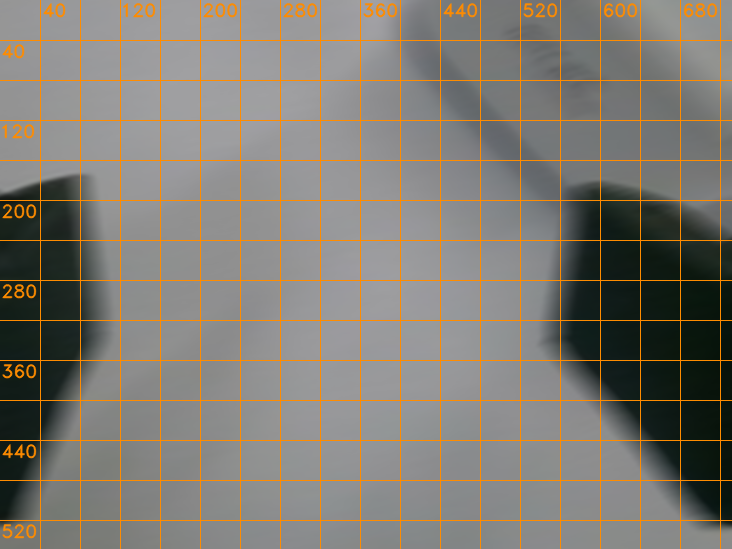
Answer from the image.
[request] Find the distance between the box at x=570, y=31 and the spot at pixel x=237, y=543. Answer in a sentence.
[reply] The real-world distance between the box at x=570, y=31 and the spot at pixel x=237, y=543 is approximately 141 mm.
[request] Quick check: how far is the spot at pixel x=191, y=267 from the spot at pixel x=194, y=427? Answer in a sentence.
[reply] Measured point to point, the spot at pixel x=191, y=267 and the spot at pixel x=194, y=427 are 38 mm apart.
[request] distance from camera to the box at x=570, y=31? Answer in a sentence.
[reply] The range from the camera to the box at x=570, y=31 is 178 mm.
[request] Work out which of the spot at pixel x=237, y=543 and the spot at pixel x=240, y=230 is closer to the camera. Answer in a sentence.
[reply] In the depth comparison of the spot at pixel x=237, y=543 and the spot at pixel x=240, y=230, the closer one is the spot at pixel x=237, y=543.
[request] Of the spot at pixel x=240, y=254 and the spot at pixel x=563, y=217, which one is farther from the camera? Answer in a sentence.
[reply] Of the spot at pixel x=563, y=217 and the spot at pixel x=240, y=254, the one with the larger depth is the spot at pixel x=563, y=217.
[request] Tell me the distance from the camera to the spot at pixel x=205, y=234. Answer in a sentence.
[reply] The depth of the spot at pixel x=205, y=234 is 174 mm.
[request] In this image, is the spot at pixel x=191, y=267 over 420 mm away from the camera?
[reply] no
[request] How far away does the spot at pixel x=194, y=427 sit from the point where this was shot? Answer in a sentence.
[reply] The spot at pixel x=194, y=427 is at a depth of 158 mm.
